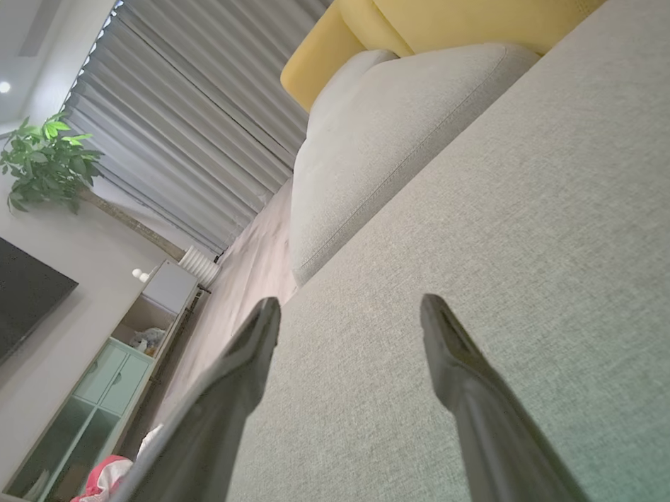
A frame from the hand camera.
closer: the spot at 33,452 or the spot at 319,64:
the spot at 33,452
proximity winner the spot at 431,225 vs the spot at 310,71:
the spot at 431,225
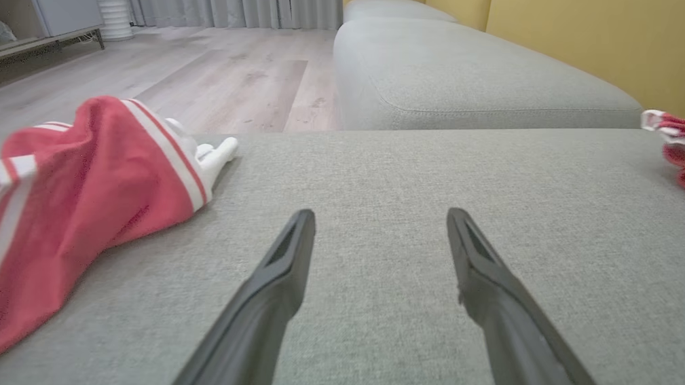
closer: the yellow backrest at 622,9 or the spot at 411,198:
the spot at 411,198
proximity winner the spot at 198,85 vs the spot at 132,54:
the spot at 198,85
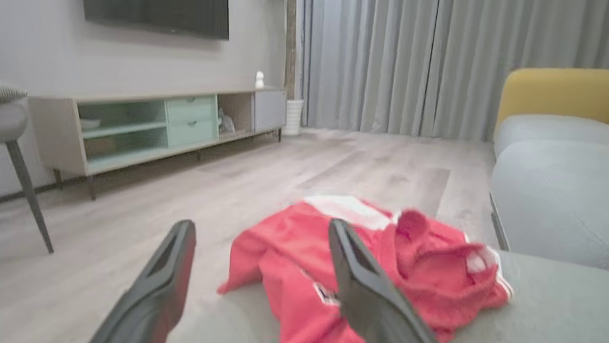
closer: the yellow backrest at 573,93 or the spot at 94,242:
the spot at 94,242
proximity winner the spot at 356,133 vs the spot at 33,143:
the spot at 33,143
